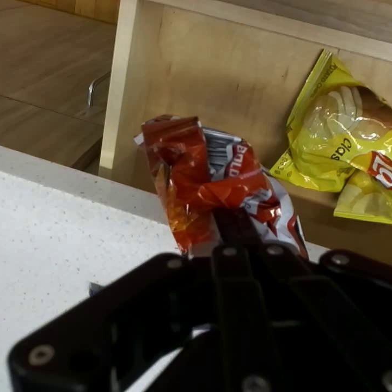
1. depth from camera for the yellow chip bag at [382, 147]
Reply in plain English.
Approximately 371 mm.
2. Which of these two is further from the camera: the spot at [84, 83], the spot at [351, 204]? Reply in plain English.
The farther one is the spot at [84, 83].
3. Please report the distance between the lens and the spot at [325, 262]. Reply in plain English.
That's 127 mm.
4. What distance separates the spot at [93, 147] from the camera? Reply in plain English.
Approximately 439 mm.
